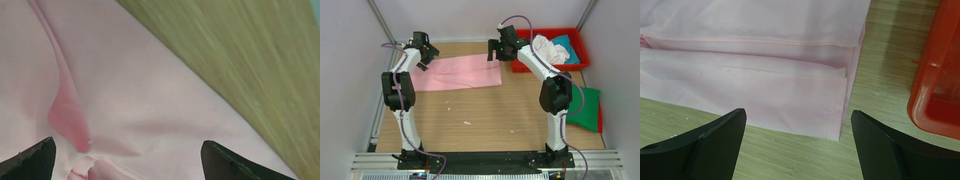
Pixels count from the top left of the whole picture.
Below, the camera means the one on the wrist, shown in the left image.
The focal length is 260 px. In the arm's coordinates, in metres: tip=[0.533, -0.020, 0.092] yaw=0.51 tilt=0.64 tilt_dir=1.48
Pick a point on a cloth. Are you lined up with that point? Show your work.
Cloth: at (123, 120)
Spot straight below the gripper: (95, 106)
Gap right in the image ≈ 0.025 m
Gap up in the image ≈ -0.015 m
Image right, in the arm's axes = (cos(yaw), sin(yaw)) = (cos(0.51), sin(0.51)) = (0.873, 0.488)
Image up, in the arm's axes = (-sin(yaw), cos(yaw)) = (-0.488, 0.873)
Move = gap right * image right + gap up * image up = 0.025 * (0.873, 0.488) + (-0.015) * (-0.488, 0.873) = (0.029, -0.001) m
Target = tip + move = (0.533, -0.020) + (0.029, -0.001) = (0.562, -0.021) m
Length of the move = sqrt(0.029^2 + (-0.001)^2) = 0.029 m
Lined up (within 0.02 m)? 0.029 >= 0.02, so no
